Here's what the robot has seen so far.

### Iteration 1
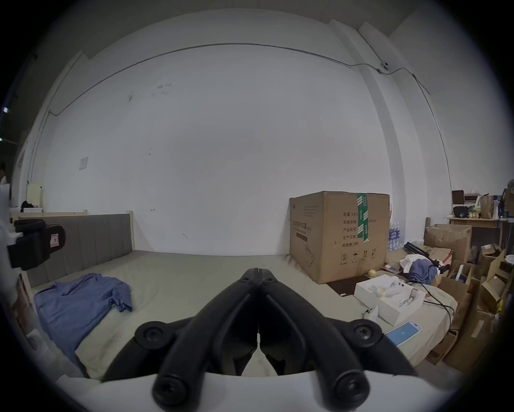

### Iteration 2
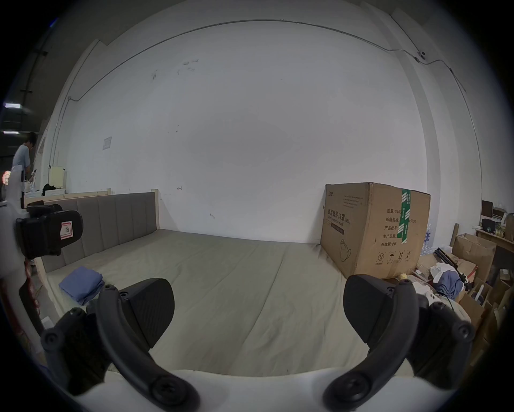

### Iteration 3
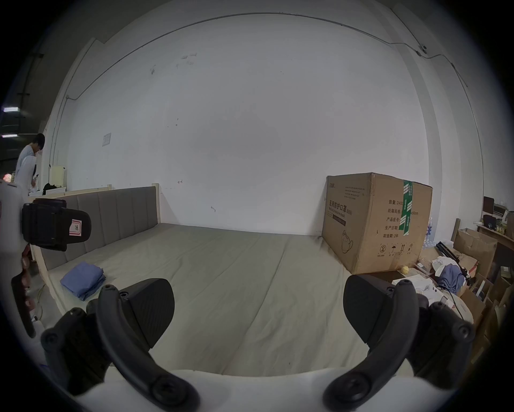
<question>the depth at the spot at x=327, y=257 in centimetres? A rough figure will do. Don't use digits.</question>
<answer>Eighty centimetres.</answer>
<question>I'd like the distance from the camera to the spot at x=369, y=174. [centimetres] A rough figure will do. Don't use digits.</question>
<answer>Fifty-six centimetres.</answer>
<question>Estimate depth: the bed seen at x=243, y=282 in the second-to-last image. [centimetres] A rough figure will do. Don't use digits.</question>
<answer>Sixty-two centimetres.</answer>
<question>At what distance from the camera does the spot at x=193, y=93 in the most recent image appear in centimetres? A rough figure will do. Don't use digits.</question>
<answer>One hundred twelve centimetres.</answer>
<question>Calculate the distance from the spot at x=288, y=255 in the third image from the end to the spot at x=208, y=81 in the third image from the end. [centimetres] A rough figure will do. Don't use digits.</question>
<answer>Two hundred one centimetres.</answer>
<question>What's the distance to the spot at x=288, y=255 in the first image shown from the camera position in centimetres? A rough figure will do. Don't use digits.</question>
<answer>One hundred twenty-eight centimetres.</answer>
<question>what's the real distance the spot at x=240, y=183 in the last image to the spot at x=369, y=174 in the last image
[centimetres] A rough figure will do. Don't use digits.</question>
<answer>Ninety-two centimetres.</answer>
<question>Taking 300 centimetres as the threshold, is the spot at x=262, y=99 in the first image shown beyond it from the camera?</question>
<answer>Nope.</answer>
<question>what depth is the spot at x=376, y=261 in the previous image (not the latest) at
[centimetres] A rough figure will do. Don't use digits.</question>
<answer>Fifty-eight centimetres.</answer>
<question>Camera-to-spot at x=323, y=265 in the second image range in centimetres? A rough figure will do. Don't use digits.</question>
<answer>Eighty centimetres.</answer>
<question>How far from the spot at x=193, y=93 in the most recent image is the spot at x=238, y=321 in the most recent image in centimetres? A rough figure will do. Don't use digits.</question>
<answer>One hundred sixty-nine centimetres.</answer>
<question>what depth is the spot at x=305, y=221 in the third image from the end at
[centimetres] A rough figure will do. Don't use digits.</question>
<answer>Ninety-eight centimetres.</answer>
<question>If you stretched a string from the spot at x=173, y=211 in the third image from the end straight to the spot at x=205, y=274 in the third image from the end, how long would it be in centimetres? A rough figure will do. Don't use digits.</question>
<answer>Sixty-nine centimetres.</answer>
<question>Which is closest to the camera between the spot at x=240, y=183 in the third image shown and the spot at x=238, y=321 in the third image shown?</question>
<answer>The spot at x=238, y=321 in the third image shown.</answer>
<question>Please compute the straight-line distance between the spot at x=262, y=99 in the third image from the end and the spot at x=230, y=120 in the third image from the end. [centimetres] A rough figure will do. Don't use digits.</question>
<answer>Forty-three centimetres.</answer>
